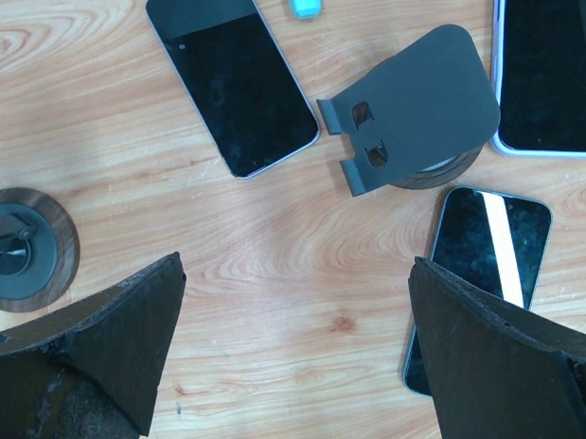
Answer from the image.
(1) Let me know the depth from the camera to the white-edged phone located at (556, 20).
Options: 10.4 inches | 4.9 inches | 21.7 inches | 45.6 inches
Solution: 10.4 inches
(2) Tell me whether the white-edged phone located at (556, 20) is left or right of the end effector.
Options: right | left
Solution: right
